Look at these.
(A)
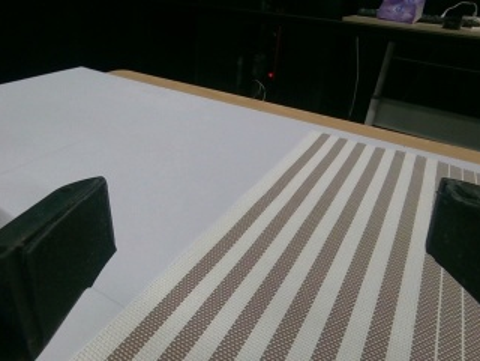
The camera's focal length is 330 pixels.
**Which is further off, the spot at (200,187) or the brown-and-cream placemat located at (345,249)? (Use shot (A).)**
the spot at (200,187)

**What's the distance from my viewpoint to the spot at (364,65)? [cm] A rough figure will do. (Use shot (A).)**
161 cm

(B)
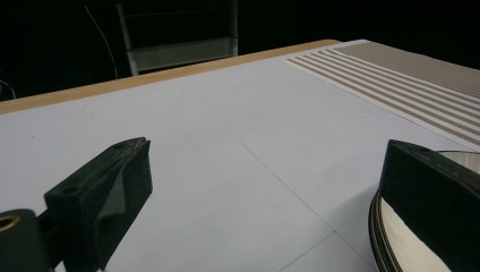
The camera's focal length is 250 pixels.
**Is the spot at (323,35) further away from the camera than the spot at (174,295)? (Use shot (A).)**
yes

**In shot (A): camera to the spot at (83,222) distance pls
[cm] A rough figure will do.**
8 cm

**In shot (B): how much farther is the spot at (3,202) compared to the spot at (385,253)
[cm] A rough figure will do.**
9 cm

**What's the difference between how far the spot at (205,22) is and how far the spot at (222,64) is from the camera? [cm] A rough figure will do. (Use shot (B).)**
116 cm

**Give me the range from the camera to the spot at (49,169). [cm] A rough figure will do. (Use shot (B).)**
24 cm

